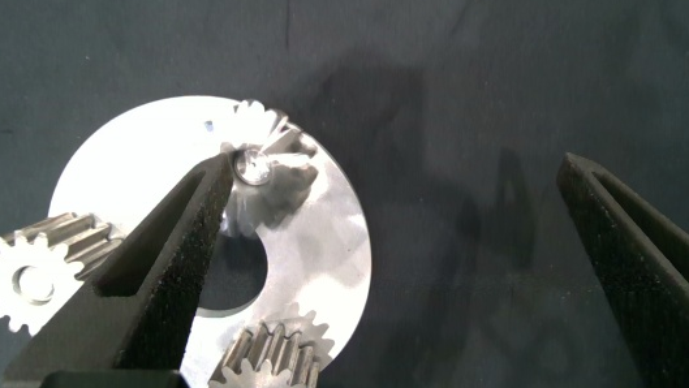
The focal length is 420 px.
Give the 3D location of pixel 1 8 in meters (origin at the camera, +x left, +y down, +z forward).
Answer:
(0.137, -0.074, 0.171)

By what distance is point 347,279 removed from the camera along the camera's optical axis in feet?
0.592

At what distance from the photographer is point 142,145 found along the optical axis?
0.169 meters

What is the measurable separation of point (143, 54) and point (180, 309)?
124 mm

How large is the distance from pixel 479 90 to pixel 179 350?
0.462ft

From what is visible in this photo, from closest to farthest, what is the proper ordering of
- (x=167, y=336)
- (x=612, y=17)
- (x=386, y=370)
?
(x=167, y=336) → (x=612, y=17) → (x=386, y=370)

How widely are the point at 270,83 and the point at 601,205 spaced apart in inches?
4.96

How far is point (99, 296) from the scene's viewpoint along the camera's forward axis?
78 millimetres

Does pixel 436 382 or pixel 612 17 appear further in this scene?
pixel 436 382

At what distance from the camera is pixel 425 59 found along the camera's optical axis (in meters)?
0.167

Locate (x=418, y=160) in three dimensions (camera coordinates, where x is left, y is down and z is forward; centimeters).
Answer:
(-3.1, -1.4, 17.6)

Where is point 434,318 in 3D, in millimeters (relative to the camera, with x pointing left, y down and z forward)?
(-41, 56, 190)

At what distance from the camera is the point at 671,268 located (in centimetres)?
8.1

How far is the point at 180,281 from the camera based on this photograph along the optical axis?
0.090 meters

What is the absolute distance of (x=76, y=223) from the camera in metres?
0.167

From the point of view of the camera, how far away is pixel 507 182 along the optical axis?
0.176 m

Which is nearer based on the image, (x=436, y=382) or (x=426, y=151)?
(x=426, y=151)

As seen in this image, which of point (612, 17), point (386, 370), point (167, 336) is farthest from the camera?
point (386, 370)

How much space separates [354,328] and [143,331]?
13.0 cm

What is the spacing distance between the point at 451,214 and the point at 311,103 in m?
0.075

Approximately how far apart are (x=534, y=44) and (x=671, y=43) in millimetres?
55

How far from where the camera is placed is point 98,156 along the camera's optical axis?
170mm
